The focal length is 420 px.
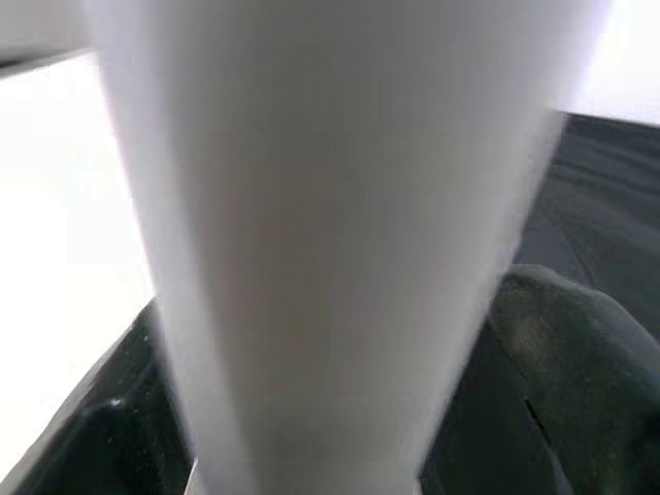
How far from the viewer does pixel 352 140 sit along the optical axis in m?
0.051

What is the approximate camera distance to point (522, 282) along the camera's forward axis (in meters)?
0.071

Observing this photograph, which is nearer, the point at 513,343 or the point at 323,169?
the point at 323,169

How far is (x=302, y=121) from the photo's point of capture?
0.051 metres

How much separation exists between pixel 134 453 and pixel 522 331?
63 mm

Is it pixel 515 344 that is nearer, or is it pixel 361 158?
pixel 361 158

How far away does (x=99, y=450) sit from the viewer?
5.4 cm

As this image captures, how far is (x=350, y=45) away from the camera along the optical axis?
0.159ft

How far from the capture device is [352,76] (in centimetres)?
4.9

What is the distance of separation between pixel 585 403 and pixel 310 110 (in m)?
0.057

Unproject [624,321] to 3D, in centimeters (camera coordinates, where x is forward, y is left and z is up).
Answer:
(6.3, -4.5, -1.2)

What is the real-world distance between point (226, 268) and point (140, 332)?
0.063ft

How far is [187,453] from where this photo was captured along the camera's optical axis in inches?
2.58

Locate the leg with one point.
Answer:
(321, 249)

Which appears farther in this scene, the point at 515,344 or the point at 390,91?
the point at 515,344

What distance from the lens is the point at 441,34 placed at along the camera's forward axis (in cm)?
6.3

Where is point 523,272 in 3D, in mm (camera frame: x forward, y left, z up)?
(71, -33, -5)
